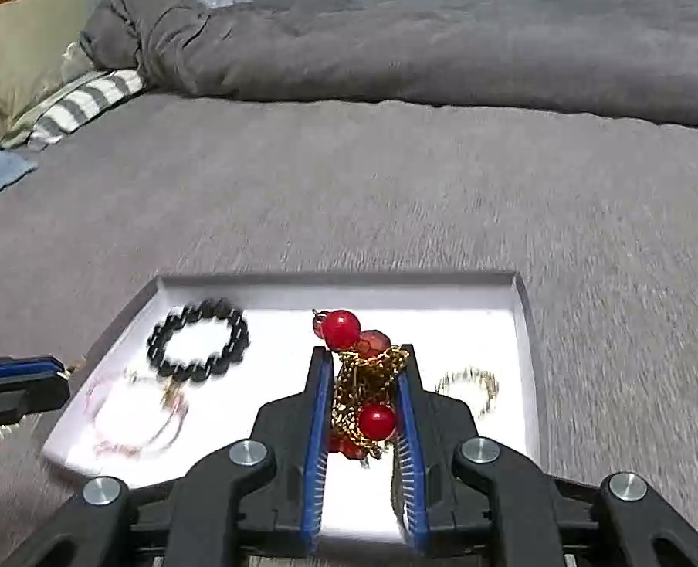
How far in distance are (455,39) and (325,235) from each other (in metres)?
0.459

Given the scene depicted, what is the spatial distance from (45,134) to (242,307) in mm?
854

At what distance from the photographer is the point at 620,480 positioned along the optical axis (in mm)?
67

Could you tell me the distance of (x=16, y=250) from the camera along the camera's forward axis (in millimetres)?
515

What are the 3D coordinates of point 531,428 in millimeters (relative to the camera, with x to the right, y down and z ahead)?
(96, 78, 232)

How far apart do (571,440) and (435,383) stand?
9.1cm

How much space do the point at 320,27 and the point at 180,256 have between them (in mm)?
650

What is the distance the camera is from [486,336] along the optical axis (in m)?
0.309

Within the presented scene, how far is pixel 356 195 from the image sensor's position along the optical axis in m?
0.502

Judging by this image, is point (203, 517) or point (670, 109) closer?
point (203, 517)

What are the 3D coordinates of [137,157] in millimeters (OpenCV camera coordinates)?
(-344, -198, 699)

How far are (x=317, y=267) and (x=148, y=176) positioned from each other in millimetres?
375

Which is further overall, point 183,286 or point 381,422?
point 183,286

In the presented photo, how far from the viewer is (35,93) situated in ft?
2.963

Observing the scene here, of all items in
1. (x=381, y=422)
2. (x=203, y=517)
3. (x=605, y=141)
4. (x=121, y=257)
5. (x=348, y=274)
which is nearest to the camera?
(x=203, y=517)

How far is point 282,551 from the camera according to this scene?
68 mm

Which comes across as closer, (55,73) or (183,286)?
(183,286)

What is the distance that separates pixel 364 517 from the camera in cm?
22.2

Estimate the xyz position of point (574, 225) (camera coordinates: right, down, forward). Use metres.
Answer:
(0.207, -0.051, 0.400)

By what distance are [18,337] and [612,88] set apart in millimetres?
799

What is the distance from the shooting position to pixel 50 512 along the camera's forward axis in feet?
0.749

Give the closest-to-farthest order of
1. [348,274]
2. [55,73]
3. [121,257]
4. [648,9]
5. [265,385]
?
[265,385] → [348,274] → [121,257] → [648,9] → [55,73]

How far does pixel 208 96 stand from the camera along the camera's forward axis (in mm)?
910
